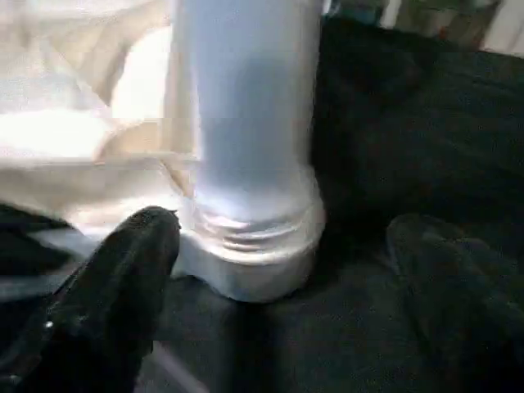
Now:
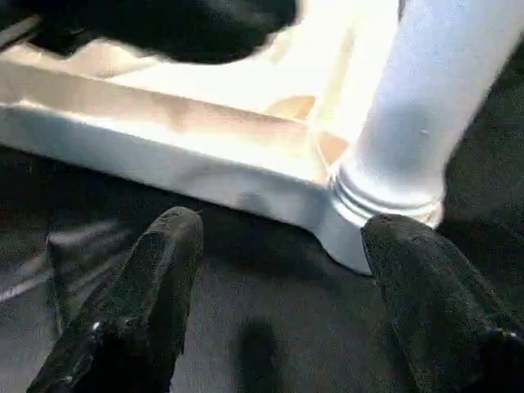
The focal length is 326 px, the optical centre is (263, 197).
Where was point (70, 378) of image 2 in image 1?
on the gripper
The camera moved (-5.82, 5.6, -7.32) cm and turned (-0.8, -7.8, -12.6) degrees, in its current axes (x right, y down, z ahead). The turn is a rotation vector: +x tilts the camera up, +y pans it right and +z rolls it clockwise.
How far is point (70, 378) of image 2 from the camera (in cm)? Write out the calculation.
In image 1: it moves with the camera, so can't triangulate
Depth ≈ 4.9 cm
